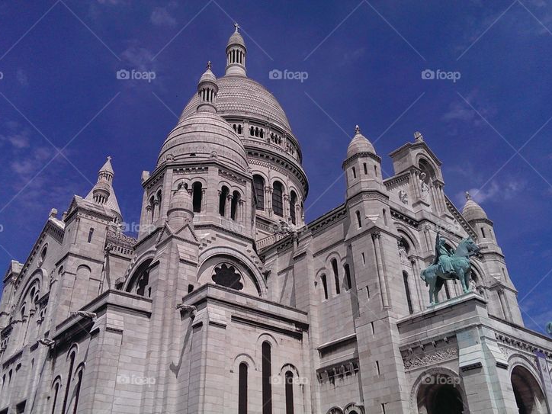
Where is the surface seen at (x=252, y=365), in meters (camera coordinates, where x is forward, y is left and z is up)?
(25.95, 1.23, -8.34)

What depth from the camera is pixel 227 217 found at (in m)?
35.3

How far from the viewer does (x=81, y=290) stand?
32.1 m

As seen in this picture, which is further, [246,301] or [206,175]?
[206,175]

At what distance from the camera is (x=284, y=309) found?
94.9ft

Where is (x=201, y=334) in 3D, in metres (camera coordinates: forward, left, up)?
(24.45, 3.69, -6.31)

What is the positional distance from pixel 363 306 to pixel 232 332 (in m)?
7.11

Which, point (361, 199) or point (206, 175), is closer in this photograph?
point (361, 199)

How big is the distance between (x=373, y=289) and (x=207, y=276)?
10.6 metres

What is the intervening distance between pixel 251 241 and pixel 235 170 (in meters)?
5.73

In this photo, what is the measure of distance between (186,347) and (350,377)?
8712 mm

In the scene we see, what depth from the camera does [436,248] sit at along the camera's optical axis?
25.5 metres

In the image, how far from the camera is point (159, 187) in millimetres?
36522

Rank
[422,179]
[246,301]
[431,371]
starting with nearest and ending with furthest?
1. [431,371]
2. [246,301]
3. [422,179]

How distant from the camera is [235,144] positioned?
133 ft

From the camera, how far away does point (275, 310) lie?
28.2 m

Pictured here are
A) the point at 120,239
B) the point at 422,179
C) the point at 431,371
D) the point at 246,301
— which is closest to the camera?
the point at 431,371

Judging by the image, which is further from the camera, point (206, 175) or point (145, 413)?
point (206, 175)

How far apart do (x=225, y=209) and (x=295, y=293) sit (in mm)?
8429

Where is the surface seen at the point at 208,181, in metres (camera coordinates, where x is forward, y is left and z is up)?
(35.48, 4.86, 1.81)

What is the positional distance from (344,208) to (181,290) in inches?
436

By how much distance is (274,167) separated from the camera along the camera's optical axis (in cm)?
5094

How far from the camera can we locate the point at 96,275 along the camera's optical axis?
33.1 metres
